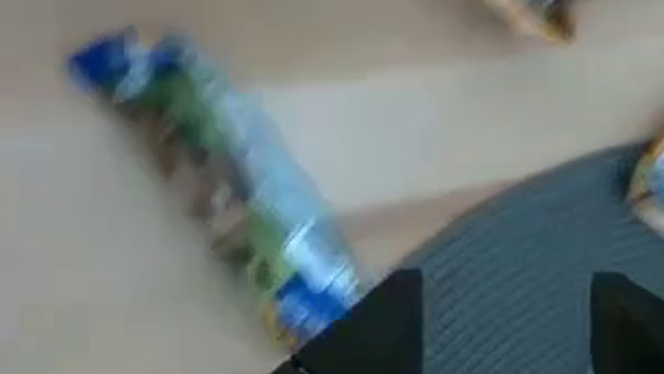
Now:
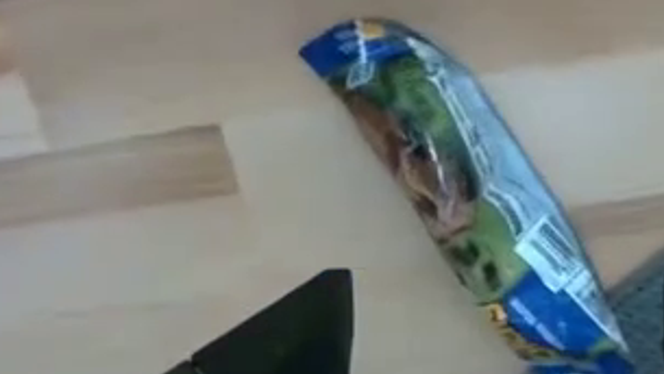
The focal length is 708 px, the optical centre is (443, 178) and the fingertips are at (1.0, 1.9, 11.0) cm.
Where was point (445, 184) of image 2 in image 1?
[217, 192]
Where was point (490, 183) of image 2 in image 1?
[260, 190]
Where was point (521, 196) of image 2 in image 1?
[289, 202]
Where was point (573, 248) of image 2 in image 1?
[339, 248]
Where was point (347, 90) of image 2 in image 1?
[115, 102]
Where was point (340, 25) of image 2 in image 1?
[110, 37]
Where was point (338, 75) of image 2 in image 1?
[107, 86]
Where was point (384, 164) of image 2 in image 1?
[154, 173]
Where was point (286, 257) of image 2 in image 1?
[41, 274]
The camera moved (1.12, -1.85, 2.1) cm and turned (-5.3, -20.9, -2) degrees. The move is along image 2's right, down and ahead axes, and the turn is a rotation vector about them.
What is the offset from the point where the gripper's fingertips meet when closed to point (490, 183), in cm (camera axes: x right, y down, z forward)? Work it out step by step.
Same point in image 1: (260, 190)
Lens distortion: small
With the camera's turn undone = (260, 190) rotated by (5.3, 20.9, 2) degrees = (523, 122)
Parallax in y = 122 - 183 = -61 px
Pixels from centre = 122 - 178 = -56 px
Depth = (focal length * move down - pixels from centre * move ahead) / parallax = (708 * (-1.85) - (-56) * 2.1) / (-61) = (-1309.8 - (-117.6)) / (-61) = -1192.2 / (-61) = 19.5 cm
Right of the camera = (x - centre x) * depth / focal length = (490 - 443) * 19.5 / 708 = 1.3 cm
Down from the camera = (y - centre y) * depth / focal length = (183 - 178) * 19.5 / 708 = 0.1 cm
Offset = (right, down, depth) - fingertips = (1.3, 0.1, 19.5) - (1.0, 1.9, 11.0) = (0.3, -1.8, 8.5) cm
Is that point where the fingertips would close? no
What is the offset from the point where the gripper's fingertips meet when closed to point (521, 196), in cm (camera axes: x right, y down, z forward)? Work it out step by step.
Same point in image 1: (289, 202)
Lens distortion: small
With the camera's turn undone = (289, 202) rotated by (5.3, 20.9, 2) degrees = (551, 135)
Parallax in y = 135 - 196 = -61 px
Pixels from centre = 135 - 178 = -43 px
Depth = (focal length * move down - pixels from centre * move ahead) / parallax = (708 * (-1.85) - (-43) * 2.1) / (-61) = (-1309.8 - (-90.3)) / (-61) = -1219.5 / (-61) = 20.0 cm
Right of the camera = (x - centre x) * depth / focal length = (521 - 443) * 20.0 / 708 = 2.2 cm
Down from the camera = (y - centre y) * depth / focal length = (196 - 178) * 20.0 / 708 = 0.5 cm
Offset = (right, down, depth) - fingertips = (2.2, 0.5, 20.0) - (1.0, 1.9, 11.0) = (1.2, -1.4, 9.0) cm
Is that point where the fingertips would close? no
